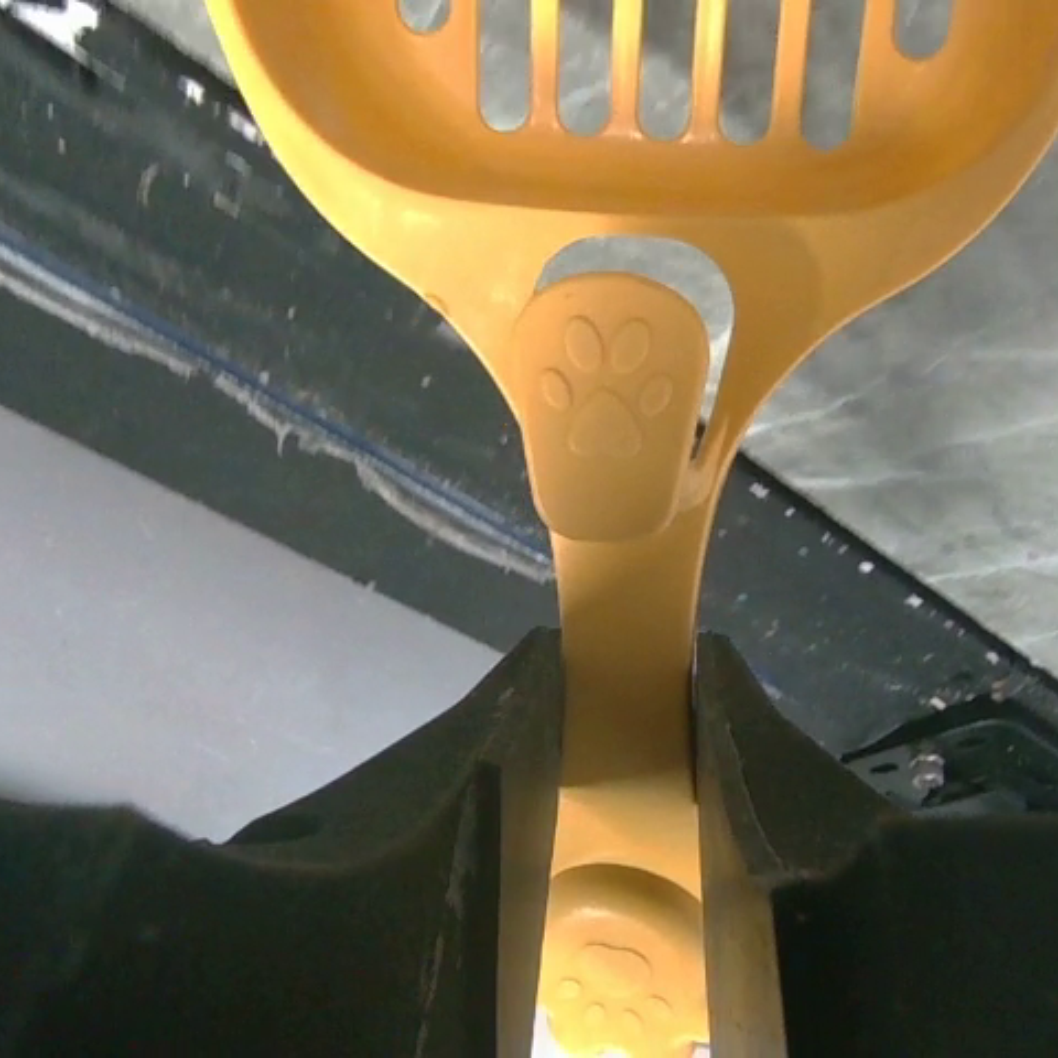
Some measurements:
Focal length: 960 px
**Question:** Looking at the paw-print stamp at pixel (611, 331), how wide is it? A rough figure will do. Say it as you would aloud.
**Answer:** Two centimetres.

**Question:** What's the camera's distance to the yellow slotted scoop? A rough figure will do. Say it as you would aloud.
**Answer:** Eleven centimetres.

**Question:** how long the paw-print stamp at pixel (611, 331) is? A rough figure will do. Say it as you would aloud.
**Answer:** Three centimetres.

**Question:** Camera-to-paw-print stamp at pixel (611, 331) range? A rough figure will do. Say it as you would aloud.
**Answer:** Eleven centimetres.

